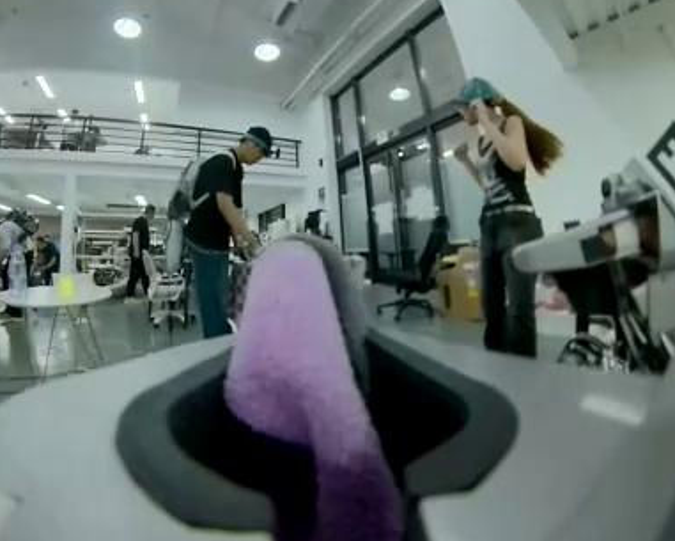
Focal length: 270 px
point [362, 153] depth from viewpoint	494.5 cm.
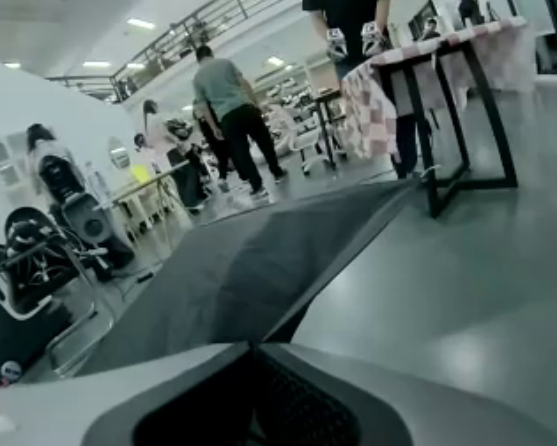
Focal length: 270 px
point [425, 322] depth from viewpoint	74.8 cm.
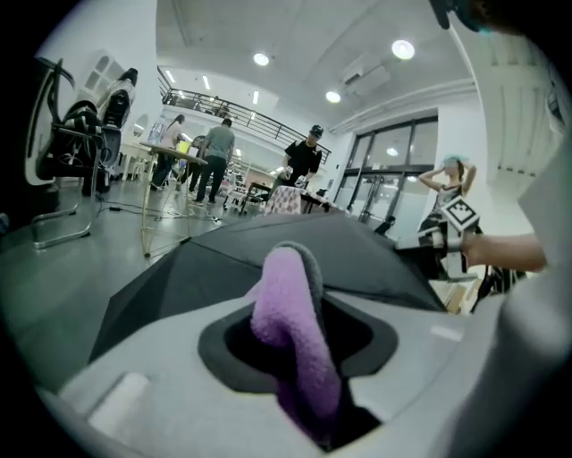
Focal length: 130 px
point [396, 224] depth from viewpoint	300.9 cm.
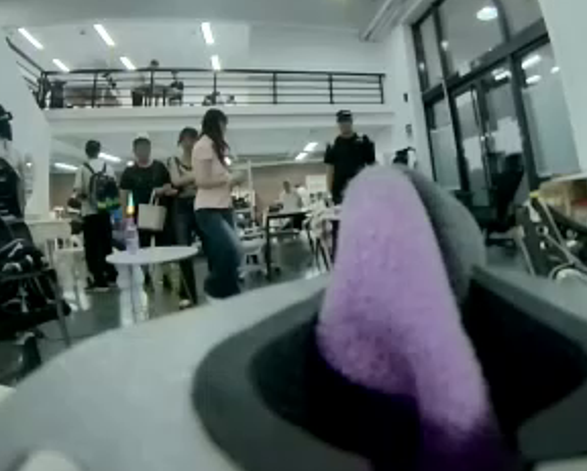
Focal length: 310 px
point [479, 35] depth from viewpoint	350.5 cm.
